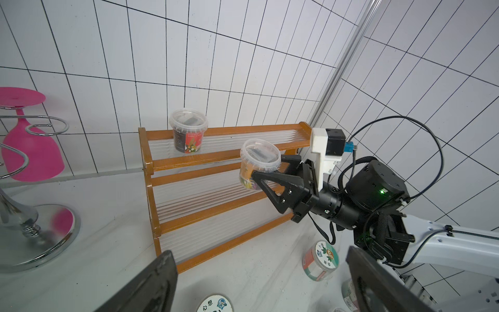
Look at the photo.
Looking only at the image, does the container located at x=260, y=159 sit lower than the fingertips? No.
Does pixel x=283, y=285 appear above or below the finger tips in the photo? In the photo, pixel x=283, y=285 is below the finger tips.
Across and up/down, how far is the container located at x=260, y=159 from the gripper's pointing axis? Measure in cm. Move 0.4 cm right and 4.1 cm down.
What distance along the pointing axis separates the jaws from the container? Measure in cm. Roughly 18.5 cm ahead of the tips.
